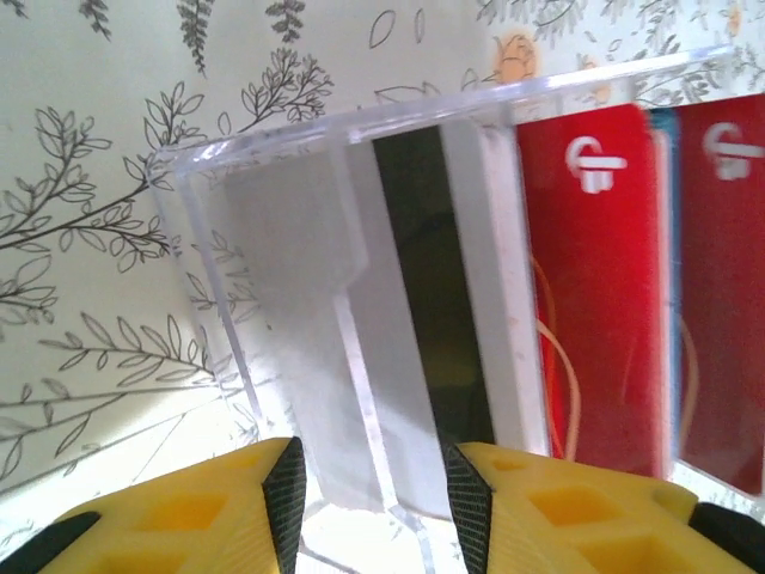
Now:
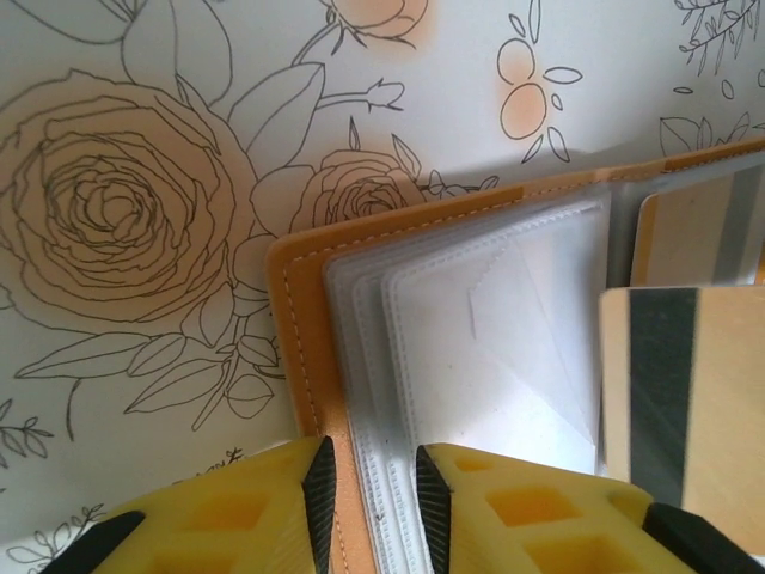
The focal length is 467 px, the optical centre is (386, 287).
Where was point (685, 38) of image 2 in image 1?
out of view
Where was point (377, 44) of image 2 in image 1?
out of view
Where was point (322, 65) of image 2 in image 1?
out of view
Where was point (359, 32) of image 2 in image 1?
out of view
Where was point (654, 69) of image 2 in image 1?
out of view
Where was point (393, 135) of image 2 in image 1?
out of view
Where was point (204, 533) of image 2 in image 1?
on the gripper
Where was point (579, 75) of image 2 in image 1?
out of view
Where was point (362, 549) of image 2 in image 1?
out of view
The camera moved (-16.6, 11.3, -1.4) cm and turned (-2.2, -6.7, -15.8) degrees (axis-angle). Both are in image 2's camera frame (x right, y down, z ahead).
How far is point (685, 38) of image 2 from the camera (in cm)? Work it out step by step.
Same point in image 1: out of view, so can't triangulate
Depth by eye ≈ 11.4 cm
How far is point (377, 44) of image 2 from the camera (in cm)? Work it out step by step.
Same point in image 1: out of view, so can't triangulate
Depth by eye ≈ 8.2 cm
